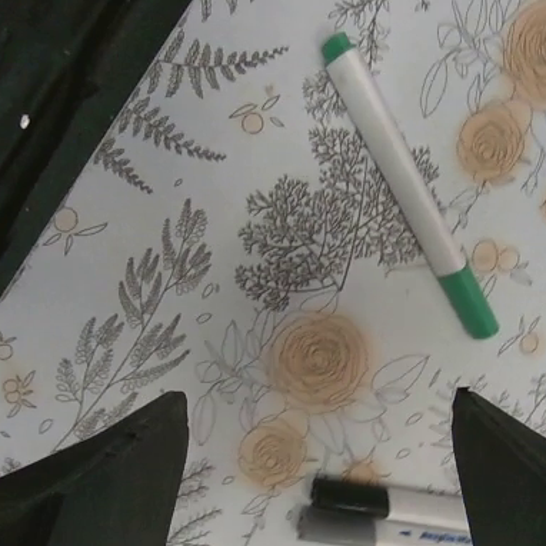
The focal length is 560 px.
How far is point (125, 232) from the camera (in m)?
0.197
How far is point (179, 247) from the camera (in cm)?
20.2
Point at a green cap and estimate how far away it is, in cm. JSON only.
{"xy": [470, 300], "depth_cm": 21.5}
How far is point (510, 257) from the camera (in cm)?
22.4
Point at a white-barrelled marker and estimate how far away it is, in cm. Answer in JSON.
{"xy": [432, 515], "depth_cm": 23.0}
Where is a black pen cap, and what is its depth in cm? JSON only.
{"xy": [349, 495], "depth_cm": 22.3}
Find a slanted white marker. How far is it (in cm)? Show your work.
Pixel: (396, 162)
Edges: (330, 38), (485, 337)
Apparent size = √((485 − 330)² + (337 − 38)²) = 337 px
Physical size ≈ 12.3 cm
Depth = focal length × physical size ÷ apparent size = 560 × 12.3 ÷ 337 = 20.4 cm
